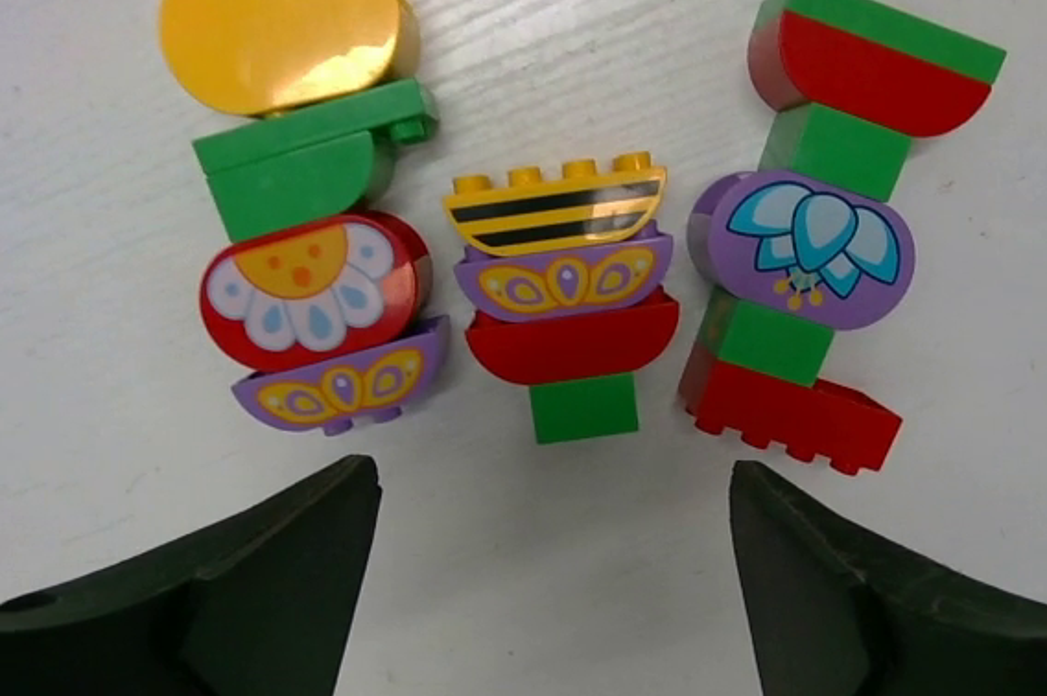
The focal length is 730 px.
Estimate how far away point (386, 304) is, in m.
0.21
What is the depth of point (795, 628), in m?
0.10
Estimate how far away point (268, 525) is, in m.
0.10
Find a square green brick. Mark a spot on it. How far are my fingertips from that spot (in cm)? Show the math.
Where the fingertips would meet: at (550, 475), depth ≈ 14.9 cm
Square green brick: at (751, 336), depth ≈ 22.3 cm
Forward = object depth - fingertip depth = 22.3 - 14.9 = 7.4 cm
Right of the fingertips ≈ 5.9 cm
Down from the fingertips ≈ -3.5 cm
Straight-line distance = √(forward² + right² + down²) = √(7.4² + 5.9² + (-3.5)²) = 10.1 cm
